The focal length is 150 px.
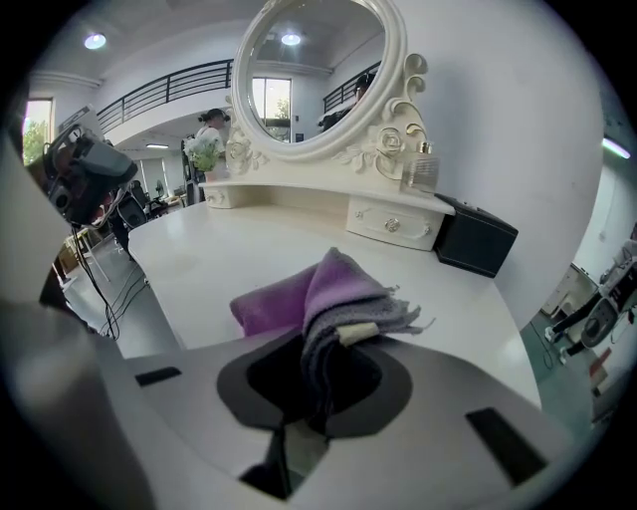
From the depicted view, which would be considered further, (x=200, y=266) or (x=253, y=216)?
(x=253, y=216)

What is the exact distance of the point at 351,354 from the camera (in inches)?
2.83

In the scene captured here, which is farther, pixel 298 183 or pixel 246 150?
pixel 246 150

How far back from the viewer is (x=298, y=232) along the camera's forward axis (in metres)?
0.299

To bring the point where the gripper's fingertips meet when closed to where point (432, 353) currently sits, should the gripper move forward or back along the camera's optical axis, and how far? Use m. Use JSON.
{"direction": "back", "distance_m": 0.051}

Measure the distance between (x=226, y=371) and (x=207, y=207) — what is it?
61.8 centimetres

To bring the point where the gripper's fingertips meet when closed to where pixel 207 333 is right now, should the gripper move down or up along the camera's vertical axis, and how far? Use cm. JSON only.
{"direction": "down", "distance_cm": 2.5}

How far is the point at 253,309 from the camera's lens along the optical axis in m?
0.118

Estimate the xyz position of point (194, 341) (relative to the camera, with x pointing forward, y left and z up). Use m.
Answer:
(0.105, 0.116, -0.083)

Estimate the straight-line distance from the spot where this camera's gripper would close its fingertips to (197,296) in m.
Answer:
0.146

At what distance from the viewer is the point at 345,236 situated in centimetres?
28.8

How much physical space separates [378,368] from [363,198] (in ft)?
0.824

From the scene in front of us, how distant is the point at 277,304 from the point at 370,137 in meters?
0.377

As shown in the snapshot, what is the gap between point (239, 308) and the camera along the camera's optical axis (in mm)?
120

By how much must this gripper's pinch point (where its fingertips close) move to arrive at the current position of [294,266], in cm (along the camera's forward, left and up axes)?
(10.2, 2.6, 3.4)

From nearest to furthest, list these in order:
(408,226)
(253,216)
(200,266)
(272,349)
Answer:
(272,349) → (200,266) → (408,226) → (253,216)

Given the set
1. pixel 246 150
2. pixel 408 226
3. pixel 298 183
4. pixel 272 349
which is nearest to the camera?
pixel 272 349

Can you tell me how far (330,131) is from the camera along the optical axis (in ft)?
0.990

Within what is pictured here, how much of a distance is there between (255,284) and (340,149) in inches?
13.89

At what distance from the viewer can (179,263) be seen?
0.655 feet

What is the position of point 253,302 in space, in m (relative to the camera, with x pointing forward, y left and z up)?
(0.120, 0.055, -0.043)

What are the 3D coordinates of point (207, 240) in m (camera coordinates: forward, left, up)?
(0.265, 0.224, 0.025)

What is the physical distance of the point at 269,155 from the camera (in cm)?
41.3

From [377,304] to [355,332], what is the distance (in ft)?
0.068

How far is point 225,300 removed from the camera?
15.1 centimetres

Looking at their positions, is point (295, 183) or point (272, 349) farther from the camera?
point (295, 183)
